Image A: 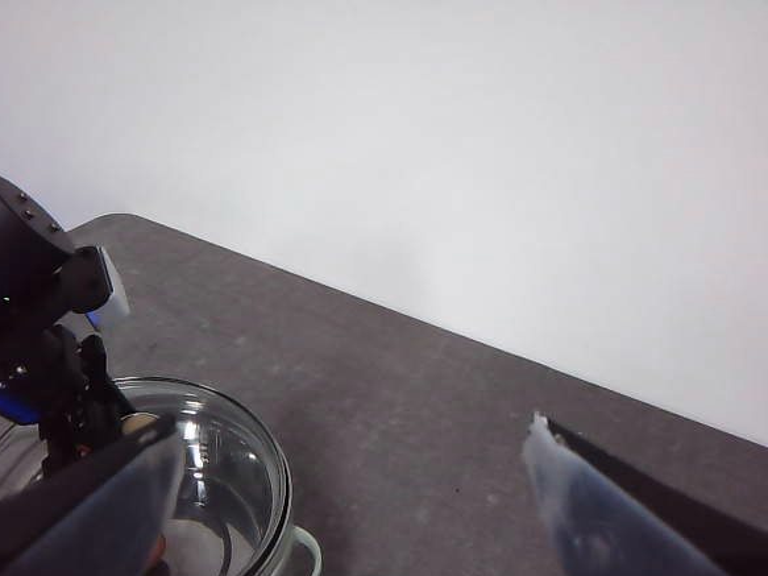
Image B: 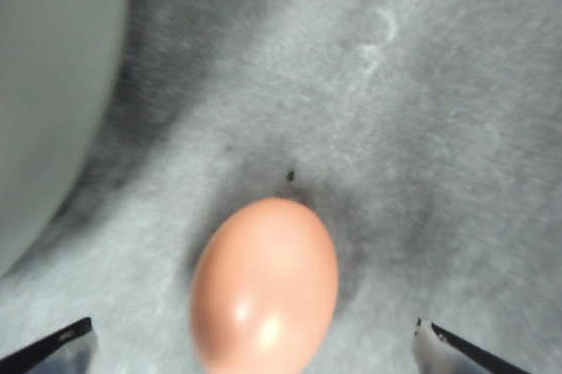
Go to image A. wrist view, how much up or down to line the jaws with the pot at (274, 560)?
I'd say 26.8 cm down.
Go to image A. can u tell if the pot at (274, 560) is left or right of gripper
left
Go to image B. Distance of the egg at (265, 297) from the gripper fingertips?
Roughly 1.1 cm.
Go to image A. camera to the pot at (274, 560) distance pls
It's 45.5 cm away.
